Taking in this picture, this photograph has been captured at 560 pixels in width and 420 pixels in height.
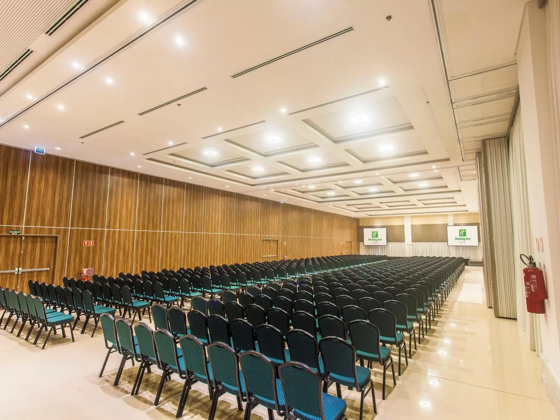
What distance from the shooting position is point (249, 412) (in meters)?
2.65

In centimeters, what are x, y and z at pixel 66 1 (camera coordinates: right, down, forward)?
(-270, -263, 364)

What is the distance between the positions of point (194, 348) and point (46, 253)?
30.1ft

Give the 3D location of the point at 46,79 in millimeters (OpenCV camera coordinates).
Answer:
(-4124, -2297, 5105)

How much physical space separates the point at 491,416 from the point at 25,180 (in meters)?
12.1

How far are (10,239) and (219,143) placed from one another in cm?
685

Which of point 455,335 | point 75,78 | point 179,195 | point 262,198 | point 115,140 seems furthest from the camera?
point 262,198

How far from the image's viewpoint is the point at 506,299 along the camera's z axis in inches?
295

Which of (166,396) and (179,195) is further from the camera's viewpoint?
(179,195)

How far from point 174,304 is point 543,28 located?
990 centimetres

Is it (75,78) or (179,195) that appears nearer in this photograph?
(75,78)

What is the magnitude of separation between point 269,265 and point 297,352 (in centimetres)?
972

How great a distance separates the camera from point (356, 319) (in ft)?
14.0

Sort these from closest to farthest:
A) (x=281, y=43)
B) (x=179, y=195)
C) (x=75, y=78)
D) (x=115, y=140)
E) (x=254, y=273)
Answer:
(x=281, y=43) → (x=75, y=78) → (x=115, y=140) → (x=254, y=273) → (x=179, y=195)

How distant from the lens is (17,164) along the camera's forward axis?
28.8 feet

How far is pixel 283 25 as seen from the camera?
379cm

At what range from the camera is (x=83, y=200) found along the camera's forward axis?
10.2 m

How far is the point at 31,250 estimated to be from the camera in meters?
9.02

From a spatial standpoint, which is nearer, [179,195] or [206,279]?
[206,279]

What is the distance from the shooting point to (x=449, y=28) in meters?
3.86

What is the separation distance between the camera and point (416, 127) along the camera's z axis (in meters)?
7.26

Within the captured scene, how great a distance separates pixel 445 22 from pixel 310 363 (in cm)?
461

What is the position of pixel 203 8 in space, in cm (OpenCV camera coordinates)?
(-93, -246, 351)
